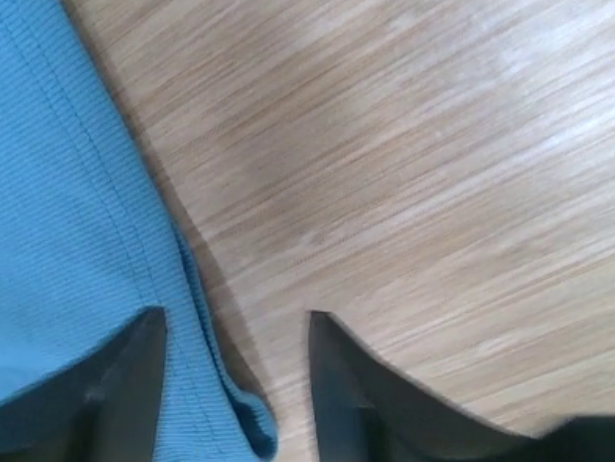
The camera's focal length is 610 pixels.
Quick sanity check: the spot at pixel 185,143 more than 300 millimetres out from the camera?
Nope
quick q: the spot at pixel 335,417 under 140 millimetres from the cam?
Yep
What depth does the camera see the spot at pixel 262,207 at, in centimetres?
16.6 centimetres
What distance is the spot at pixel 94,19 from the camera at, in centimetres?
15.1 centimetres
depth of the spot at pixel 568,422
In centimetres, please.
3.7 centimetres
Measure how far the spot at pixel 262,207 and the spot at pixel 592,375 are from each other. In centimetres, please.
10.2 centimetres
